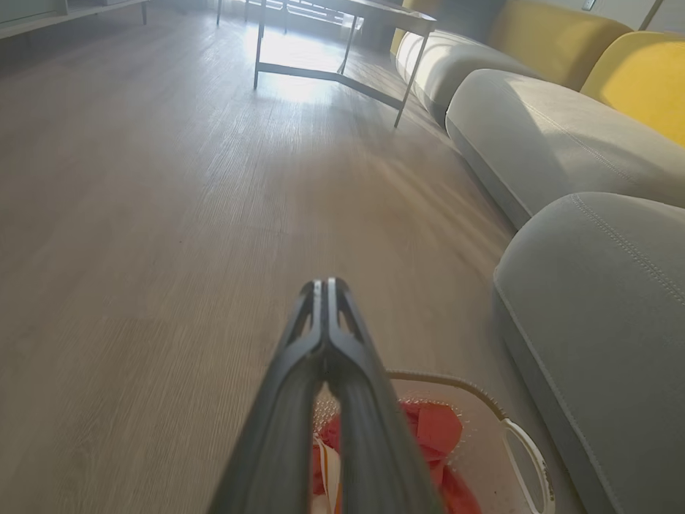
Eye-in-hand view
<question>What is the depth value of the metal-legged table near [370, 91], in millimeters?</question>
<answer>1725</answer>
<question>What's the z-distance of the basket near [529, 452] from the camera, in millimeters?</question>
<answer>421</answer>
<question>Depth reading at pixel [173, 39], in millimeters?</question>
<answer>2076</answer>
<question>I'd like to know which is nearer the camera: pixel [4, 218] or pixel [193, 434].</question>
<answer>pixel [193, 434]</answer>
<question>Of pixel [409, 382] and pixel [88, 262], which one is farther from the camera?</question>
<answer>pixel [88, 262]</answer>
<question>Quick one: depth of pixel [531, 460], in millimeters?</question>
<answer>419</answer>
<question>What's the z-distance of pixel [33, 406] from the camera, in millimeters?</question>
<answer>476</answer>
